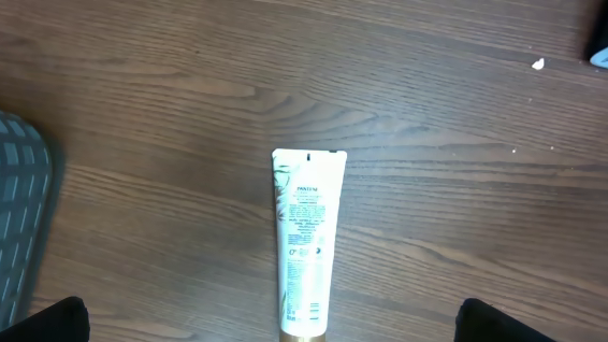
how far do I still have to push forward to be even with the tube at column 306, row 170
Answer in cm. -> 26.8 centimetres
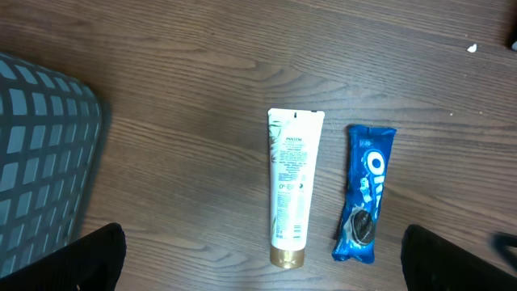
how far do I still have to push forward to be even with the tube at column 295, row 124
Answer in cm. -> 26.9 centimetres
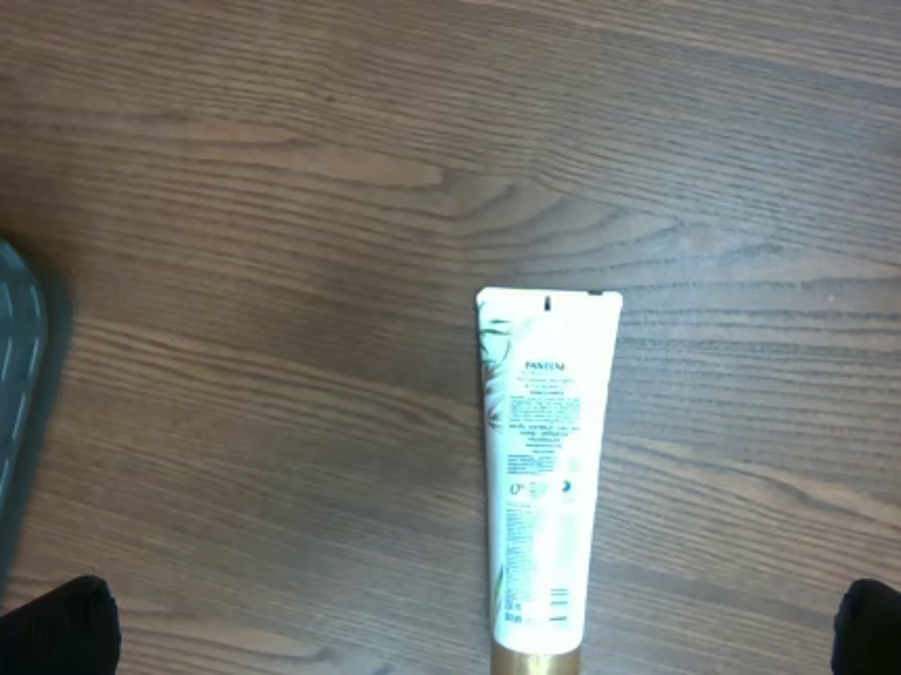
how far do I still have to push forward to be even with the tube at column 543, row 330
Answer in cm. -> 26.8 centimetres
